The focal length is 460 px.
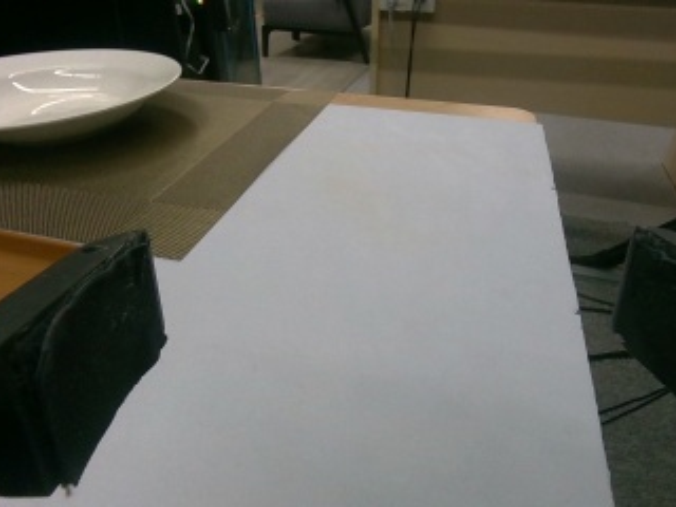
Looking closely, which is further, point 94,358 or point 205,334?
point 205,334

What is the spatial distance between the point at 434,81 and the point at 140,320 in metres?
1.529

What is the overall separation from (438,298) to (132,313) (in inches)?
6.33

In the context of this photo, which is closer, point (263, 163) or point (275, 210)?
point (275, 210)

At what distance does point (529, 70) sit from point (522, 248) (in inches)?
52.81

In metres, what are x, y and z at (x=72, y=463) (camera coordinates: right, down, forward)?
(-0.037, 0.029, 0.065)

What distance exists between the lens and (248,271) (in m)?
0.236

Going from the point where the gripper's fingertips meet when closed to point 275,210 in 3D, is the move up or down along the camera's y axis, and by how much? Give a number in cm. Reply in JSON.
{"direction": "up", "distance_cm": 3.3}

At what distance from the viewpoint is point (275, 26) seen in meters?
3.023

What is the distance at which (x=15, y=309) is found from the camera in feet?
0.202

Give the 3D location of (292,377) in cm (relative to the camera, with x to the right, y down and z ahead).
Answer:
(-1.8, 4.9, 18.2)

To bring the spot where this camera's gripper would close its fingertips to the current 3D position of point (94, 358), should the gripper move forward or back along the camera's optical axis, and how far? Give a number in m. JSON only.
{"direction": "back", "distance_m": 0.042}

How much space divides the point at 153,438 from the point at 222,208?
156mm

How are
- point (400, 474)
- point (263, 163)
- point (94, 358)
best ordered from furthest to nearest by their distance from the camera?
point (263, 163)
point (400, 474)
point (94, 358)

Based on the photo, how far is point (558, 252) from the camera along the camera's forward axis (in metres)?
0.246

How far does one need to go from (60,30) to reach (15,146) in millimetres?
1138

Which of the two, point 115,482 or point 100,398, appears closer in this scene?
point 100,398

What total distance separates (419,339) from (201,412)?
92 millimetres

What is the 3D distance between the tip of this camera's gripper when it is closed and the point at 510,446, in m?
0.086

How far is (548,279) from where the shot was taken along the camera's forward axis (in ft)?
0.746

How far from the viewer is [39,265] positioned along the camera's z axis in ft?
0.781

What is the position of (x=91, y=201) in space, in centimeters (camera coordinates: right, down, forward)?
(-15.6, -3.3, 29.7)

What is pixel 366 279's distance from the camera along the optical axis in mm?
230

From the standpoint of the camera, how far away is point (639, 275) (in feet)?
0.263

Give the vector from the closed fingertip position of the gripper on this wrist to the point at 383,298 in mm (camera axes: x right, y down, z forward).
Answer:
(9, 15, 106)

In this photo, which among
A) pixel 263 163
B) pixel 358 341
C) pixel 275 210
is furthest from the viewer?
pixel 263 163

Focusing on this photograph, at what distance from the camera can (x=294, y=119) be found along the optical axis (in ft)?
1.357
